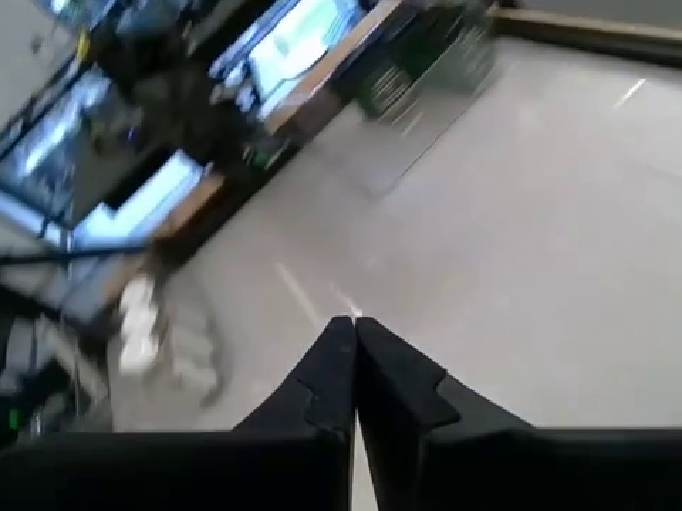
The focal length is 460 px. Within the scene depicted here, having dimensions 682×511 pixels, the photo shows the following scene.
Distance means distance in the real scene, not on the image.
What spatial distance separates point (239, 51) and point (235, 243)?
20.41 inches

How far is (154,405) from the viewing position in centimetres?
57.0

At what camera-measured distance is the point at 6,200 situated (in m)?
3.099

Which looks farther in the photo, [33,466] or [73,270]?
[73,270]

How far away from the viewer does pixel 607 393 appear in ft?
1.046

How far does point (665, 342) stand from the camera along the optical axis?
0.318 m

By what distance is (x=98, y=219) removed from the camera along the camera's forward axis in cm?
99.4

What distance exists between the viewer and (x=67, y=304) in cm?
69.1

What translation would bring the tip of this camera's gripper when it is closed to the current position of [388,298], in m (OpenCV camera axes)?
(0.043, 0.024, 0.353)

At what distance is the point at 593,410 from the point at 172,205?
2.358 feet

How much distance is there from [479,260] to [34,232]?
3714 millimetres

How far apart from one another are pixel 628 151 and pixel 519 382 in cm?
22.4

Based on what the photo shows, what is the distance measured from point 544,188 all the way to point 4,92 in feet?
11.523

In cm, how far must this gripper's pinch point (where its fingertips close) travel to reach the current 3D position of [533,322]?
30.3

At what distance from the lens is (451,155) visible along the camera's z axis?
1.730 feet

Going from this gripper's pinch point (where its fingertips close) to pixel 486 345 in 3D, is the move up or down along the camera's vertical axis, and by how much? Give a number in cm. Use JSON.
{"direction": "down", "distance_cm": 5.4}

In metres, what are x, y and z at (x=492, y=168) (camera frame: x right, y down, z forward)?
(0.154, -0.090, 0.484)

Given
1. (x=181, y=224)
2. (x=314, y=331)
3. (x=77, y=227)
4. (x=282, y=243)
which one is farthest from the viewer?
(x=77, y=227)

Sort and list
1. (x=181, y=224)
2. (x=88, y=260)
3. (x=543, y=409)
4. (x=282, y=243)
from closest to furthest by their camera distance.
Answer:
(x=543, y=409)
(x=282, y=243)
(x=88, y=260)
(x=181, y=224)

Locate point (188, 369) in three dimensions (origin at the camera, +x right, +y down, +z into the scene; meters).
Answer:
(-0.167, 0.124, 0.488)

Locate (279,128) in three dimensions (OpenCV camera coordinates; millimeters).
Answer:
(-102, -208, 749)

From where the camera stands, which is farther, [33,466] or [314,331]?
[314,331]

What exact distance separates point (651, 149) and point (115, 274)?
0.761m

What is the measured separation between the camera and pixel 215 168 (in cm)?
68.4

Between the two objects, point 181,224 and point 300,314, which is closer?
point 300,314

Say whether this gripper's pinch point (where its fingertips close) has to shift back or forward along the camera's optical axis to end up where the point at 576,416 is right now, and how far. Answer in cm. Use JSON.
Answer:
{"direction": "forward", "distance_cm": 21.1}

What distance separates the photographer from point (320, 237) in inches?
22.59
